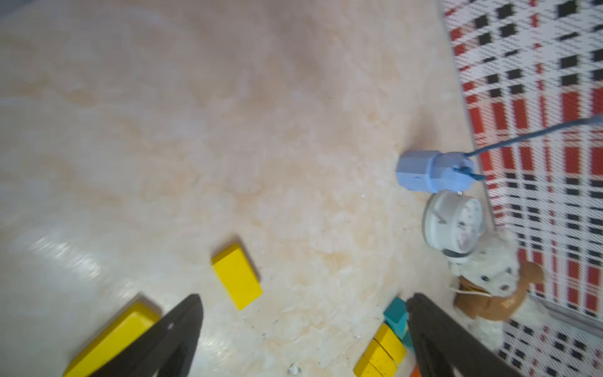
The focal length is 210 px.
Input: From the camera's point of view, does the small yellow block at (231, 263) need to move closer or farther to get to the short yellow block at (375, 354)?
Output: farther
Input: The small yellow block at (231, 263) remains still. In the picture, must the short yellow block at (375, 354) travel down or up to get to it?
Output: up
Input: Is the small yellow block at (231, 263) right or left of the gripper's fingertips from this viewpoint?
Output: left
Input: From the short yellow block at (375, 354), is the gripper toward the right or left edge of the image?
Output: left
